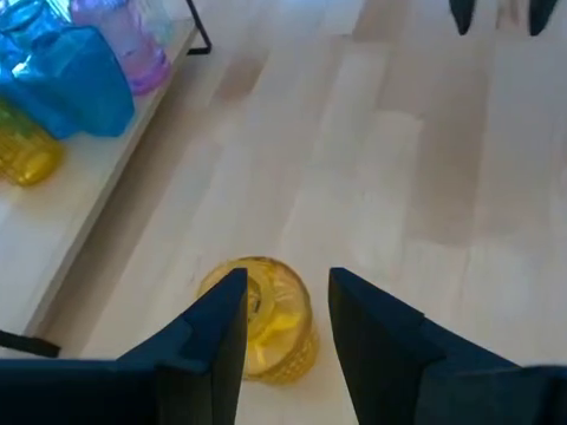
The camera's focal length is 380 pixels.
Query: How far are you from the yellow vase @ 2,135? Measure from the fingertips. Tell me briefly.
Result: Approximately 36.3 centimetres.
